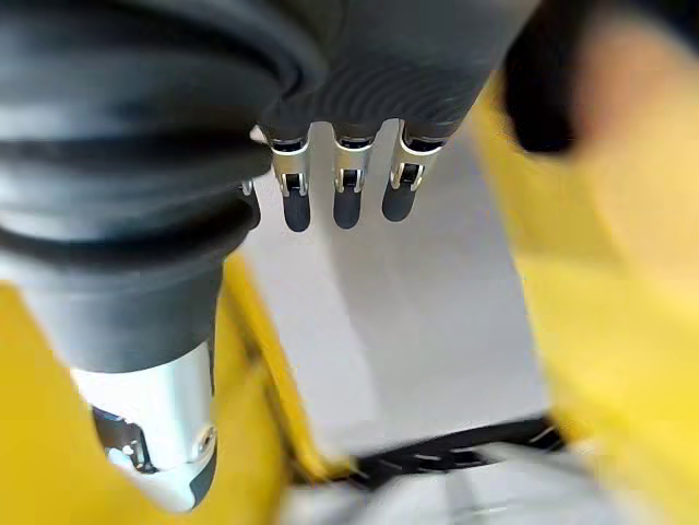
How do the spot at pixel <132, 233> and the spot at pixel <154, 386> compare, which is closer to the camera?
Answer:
The spot at pixel <132, 233>
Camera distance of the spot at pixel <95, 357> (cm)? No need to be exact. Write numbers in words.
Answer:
Six centimetres
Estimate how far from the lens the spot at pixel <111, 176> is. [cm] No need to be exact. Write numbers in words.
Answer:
Four centimetres
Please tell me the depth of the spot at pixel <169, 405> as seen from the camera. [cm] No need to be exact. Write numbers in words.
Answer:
Eight centimetres
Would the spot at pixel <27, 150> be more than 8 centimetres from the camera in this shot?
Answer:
No
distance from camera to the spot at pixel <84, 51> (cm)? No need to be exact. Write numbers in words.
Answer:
Four centimetres
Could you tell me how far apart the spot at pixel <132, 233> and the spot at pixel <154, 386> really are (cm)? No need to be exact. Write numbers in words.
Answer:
Four centimetres
